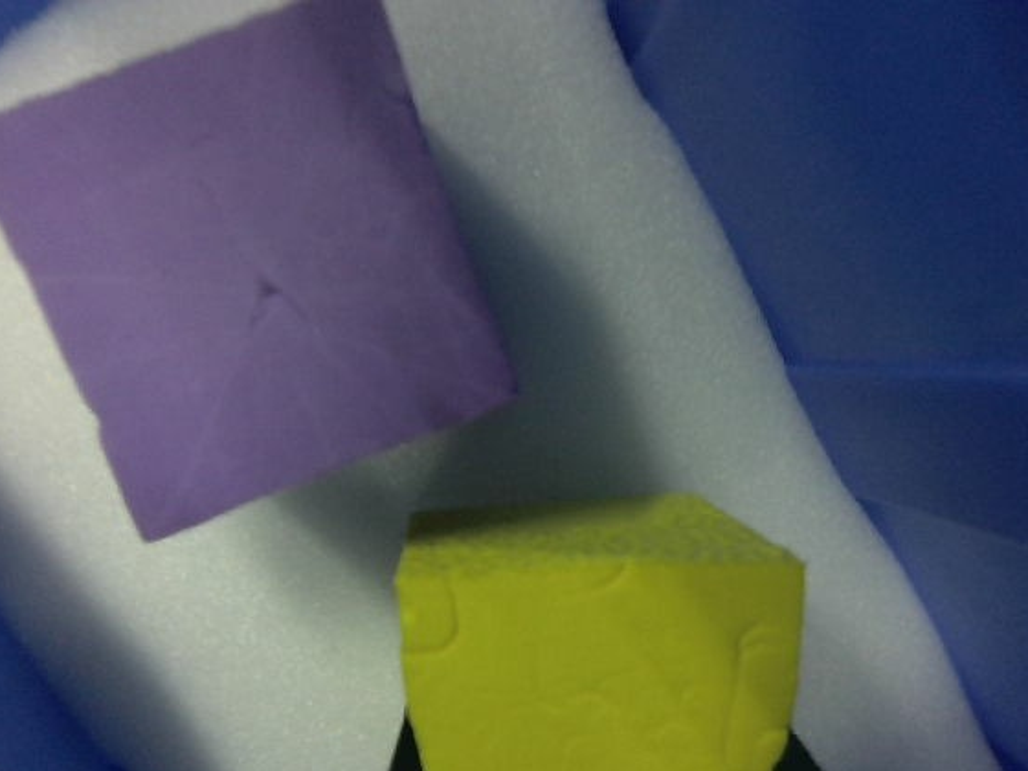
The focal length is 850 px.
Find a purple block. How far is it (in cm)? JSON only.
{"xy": [226, 215], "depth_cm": 11.3}
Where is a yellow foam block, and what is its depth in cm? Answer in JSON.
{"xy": [601, 652], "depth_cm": 12.0}
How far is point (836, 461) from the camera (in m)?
0.186
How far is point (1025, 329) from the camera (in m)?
0.108
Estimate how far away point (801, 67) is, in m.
0.122
